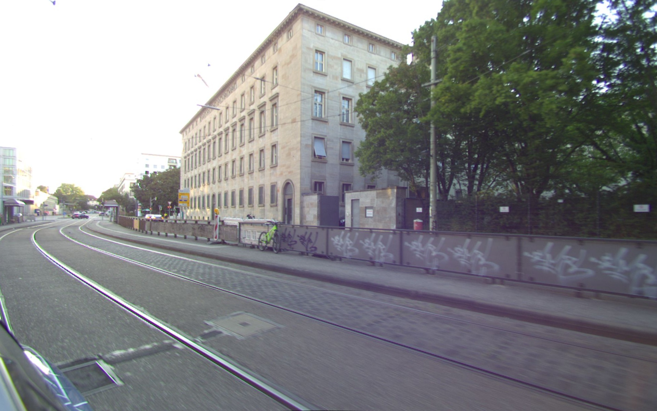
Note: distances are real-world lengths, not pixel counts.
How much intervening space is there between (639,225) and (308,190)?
23.3m

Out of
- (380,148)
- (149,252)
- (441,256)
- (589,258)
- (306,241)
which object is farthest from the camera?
(380,148)

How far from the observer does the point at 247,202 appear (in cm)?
4296

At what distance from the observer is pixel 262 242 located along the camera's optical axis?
1230cm

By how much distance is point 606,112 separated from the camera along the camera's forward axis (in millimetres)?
18169

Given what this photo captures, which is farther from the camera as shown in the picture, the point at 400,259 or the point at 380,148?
the point at 380,148

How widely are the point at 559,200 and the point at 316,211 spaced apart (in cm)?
1859

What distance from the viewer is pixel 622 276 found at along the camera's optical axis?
5230mm

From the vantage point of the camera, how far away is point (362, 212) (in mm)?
24479

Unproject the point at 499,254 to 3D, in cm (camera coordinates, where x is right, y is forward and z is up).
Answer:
(337, 652, -94)

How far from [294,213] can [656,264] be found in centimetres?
2839

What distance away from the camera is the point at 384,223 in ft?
73.9

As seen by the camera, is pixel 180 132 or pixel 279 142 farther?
pixel 180 132

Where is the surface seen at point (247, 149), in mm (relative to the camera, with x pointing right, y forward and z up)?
(-9672, 43416, 6742)

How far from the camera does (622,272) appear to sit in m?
5.22

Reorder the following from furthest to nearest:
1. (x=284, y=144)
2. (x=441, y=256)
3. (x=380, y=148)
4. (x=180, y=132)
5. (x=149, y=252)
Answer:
(x=180, y=132), (x=284, y=144), (x=380, y=148), (x=149, y=252), (x=441, y=256)

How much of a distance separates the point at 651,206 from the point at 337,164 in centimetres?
2444

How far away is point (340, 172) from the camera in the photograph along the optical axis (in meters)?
34.2

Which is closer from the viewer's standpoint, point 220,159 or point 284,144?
point 284,144

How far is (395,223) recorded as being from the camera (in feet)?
69.9

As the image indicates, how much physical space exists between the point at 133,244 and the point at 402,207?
49.8 feet

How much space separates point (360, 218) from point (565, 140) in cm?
1359

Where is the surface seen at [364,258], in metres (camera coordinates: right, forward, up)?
(1.08, 8.91, -1.36)
